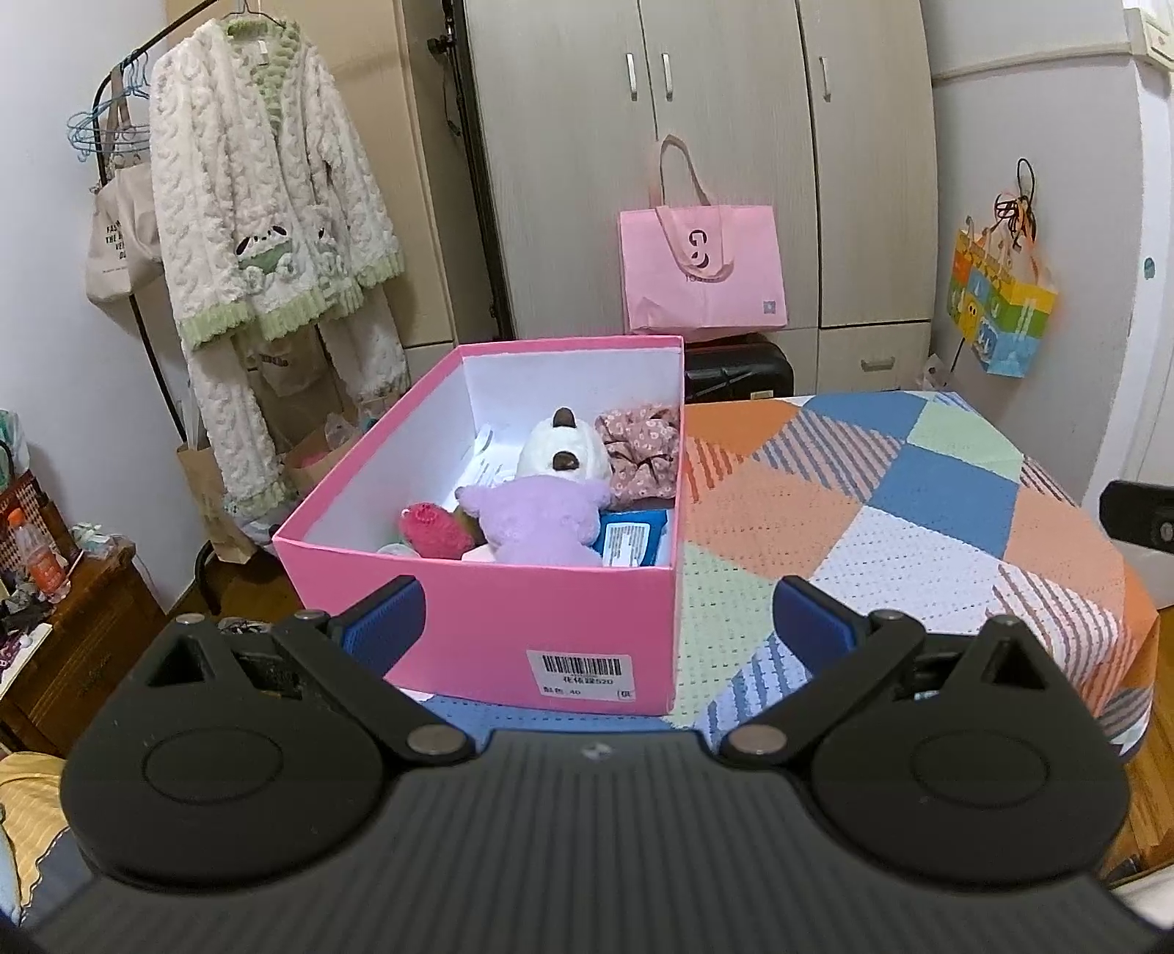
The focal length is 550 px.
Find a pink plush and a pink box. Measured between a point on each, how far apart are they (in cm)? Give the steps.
Pink plush: pixel (430, 528), depth ≈ 34.6 cm
Pink box: pixel (491, 614), depth ≈ 23.4 cm
Gap in the image plane ≈ 6.5 cm
Depth gap = 34.6 − 23.4 = 11.2 cm
Straight-line distance = √(gap in the image plane² + depth gap²) = √(6.5² + 11.2²) = 12.9 cm
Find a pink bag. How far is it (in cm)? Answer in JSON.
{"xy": [703, 273], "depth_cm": 100.1}
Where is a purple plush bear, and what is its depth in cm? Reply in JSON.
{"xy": [536, 521], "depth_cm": 32.8}
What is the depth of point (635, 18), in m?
0.842
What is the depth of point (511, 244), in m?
1.073
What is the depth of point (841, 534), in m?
0.369
